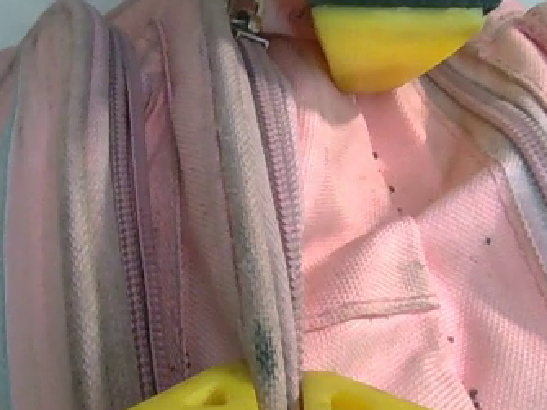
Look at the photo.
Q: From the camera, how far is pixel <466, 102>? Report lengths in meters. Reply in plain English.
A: The distance between the lens and pixel <466, 102> is 0.153 meters.
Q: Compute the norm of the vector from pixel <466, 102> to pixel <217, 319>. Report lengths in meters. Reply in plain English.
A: distance from pixel <466, 102> to pixel <217, 319> is roughly 0.084 meters
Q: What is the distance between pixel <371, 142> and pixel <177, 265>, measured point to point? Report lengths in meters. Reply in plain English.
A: The distance of pixel <371, 142> from pixel <177, 265> is about 0.064 meters.
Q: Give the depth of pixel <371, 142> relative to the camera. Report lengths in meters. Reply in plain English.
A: The scene depth at pixel <371, 142> is 0.156 meters.
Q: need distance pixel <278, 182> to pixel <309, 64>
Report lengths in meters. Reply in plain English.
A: The distance from pixel <278, 182> to pixel <309, 64> is 0.053 meters.
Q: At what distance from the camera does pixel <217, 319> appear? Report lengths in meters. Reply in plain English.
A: Along the camera's viewing axis, pixel <217, 319> is 0.106 meters out.
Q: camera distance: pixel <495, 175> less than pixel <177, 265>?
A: No.
